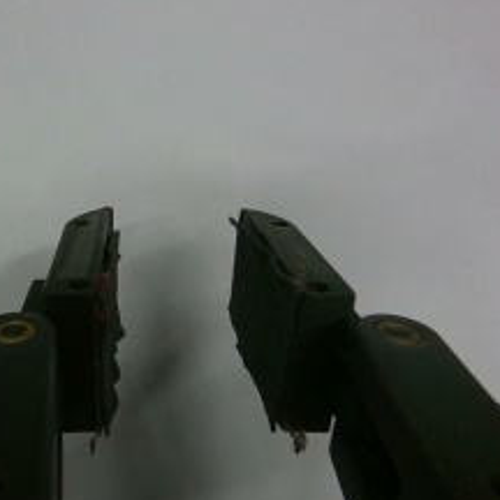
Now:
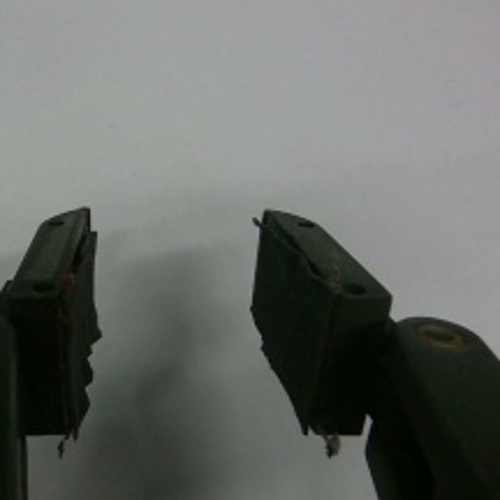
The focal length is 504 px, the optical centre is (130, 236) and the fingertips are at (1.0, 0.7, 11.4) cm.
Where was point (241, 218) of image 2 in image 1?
[224, 213]
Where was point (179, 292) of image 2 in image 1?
[170, 289]
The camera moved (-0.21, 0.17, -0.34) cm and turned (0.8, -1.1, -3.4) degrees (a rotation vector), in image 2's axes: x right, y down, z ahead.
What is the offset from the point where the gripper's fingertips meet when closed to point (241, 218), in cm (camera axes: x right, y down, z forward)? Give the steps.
Match in image 1: (224, 213)
Lens distortion: small
With the camera's turn undone = (224, 213) rotated by (-0.8, 1.1, 3.4) degrees = (235, 226)
Shift in y = 226 - 218 = 8 px, too small to triangulate
Depth by eye ~ 14.5 cm
Right of the camera = (x - centre x) * depth / focal length = (241 - 130) * 14.5 / 504 = 3.2 cm
Down from the camera = (y - centre y) * depth / focal length = (218 - 236) * 14.5 / 504 = -0.5 cm
From the fingertips = (right, down, depth) - fingertips = (3.2, -0.5, 14.5) - (1.0, 0.7, 11.4) = (2.2, -1.2, 3.1) cm
Would the fingertips close on that exact spot? no
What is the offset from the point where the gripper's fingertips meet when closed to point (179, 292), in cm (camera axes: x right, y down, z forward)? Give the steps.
Match in image 1: (170, 289)
Lens distortion: small
With the camera's turn undone = (170, 289) rotated by (-0.8, 1.1, 3.4) degrees = (176, 299)
Shift in y = 299 - 292 = 7 px, too small to triangulate
Depth by eye ~ 13.5 cm
Right of the camera = (x - centre x) * depth / focal length = (179 - 130) * 13.5 / 504 = 1.3 cm
Down from the camera = (y - centre y) * depth / focal length = (292 - 236) * 13.5 / 504 = 1.5 cm
From the fingertips = (right, down, depth) - fingertips = (1.3, 1.5, 13.5) - (1.0, 0.7, 11.4) = (0.3, 0.8, 2.1) cm
Would the fingertips close on that exact spot? no
